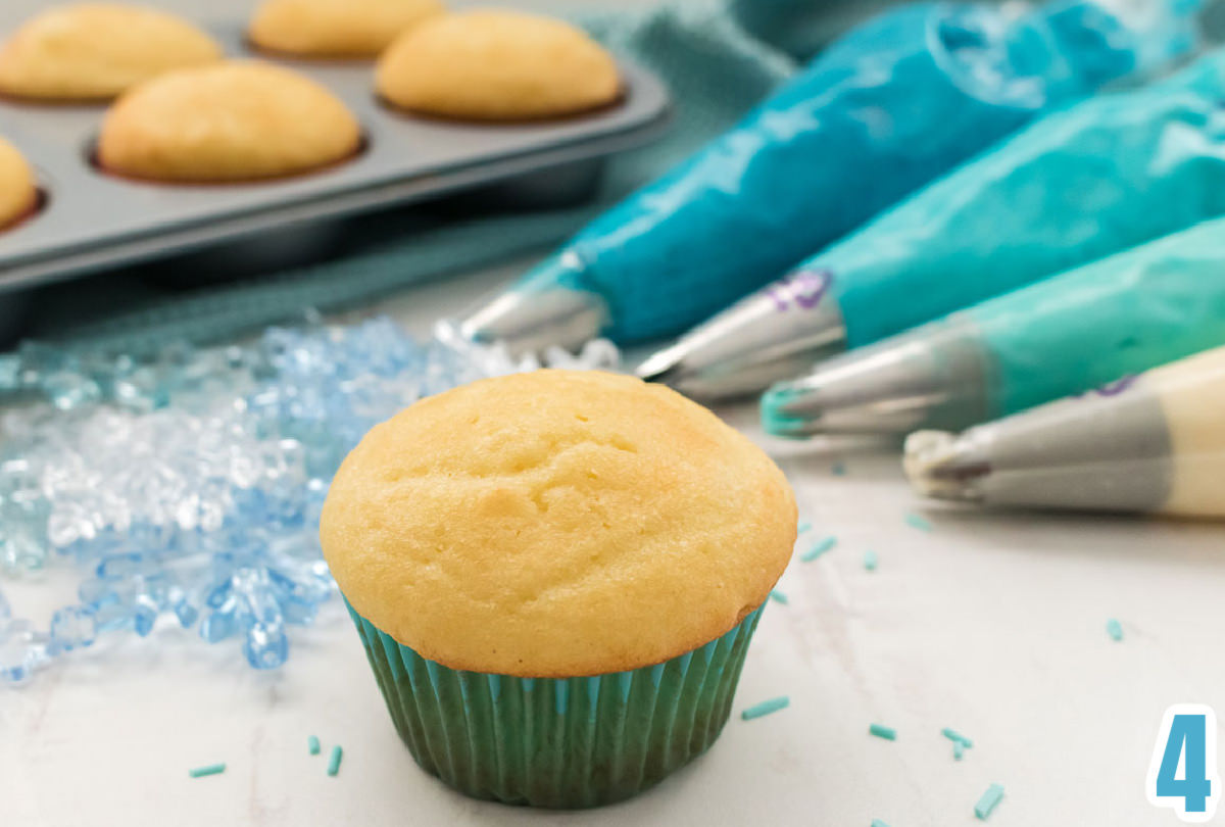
Operator: Looking at this photo, what's the depth of the teal cupcake liner? No need to be exact.
Robot: 26 centimetres
Operator: Looking at this photo, what's the depth of the vanilla cupcake at (x=555, y=580)? No need to be exact.
Robot: 25 centimetres
Operator: Looking at this photo, what's the depth of the metal piping tip at (x=881, y=392)? No need to be exact.
Robot: 35 centimetres
Operator: Wider than 2.9 centimetres? I mean the vanilla cupcake at (x=555, y=580).
Robot: yes
Operator: Work out how far the teal cupcake liner at (x=558, y=719) is from the metal piping tip at (x=881, y=392). No need to be exact.
Robot: 12 centimetres
